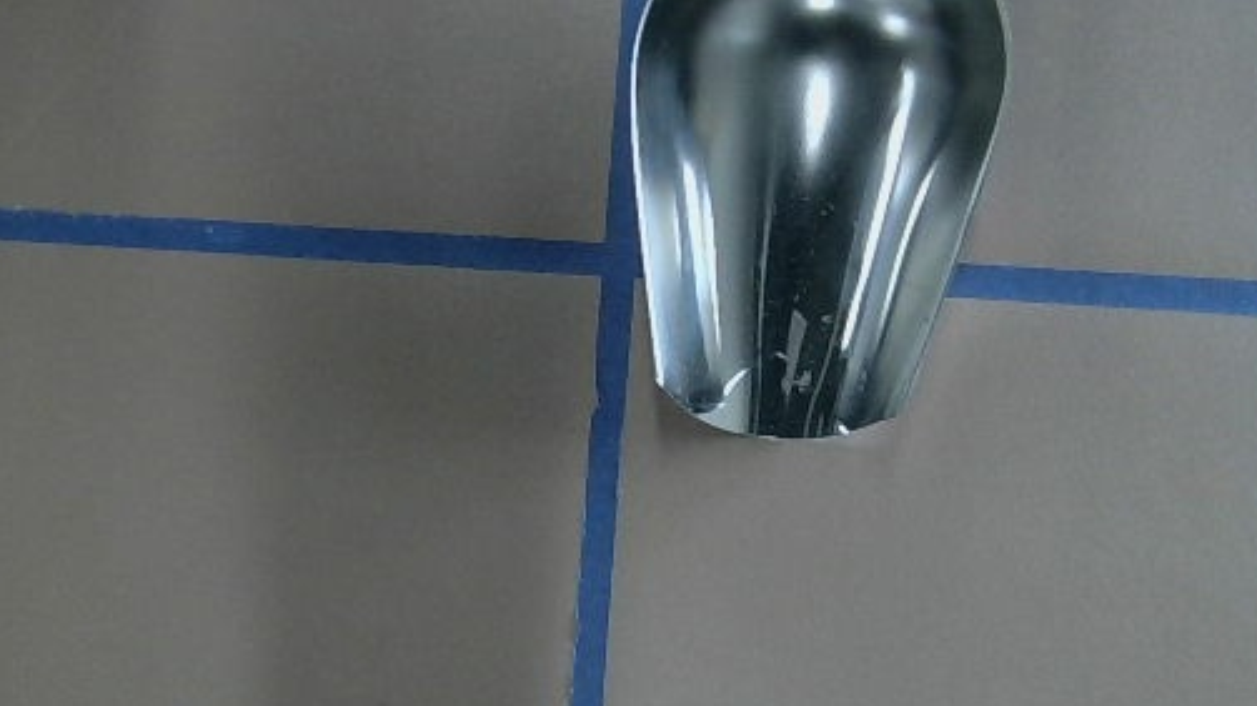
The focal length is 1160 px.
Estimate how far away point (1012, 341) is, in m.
0.34
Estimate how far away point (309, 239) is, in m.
0.36
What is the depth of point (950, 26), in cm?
30.1
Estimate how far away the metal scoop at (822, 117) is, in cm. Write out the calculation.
Actual size: about 9.6 cm
Opposite edges: (632, 117), (997, 117)
Size in the image = 997 - 632 = 365 px
Distance from the camera = focal length * actual size / size in the image = 1160 * 9.6 / 365 = 30.5 cm
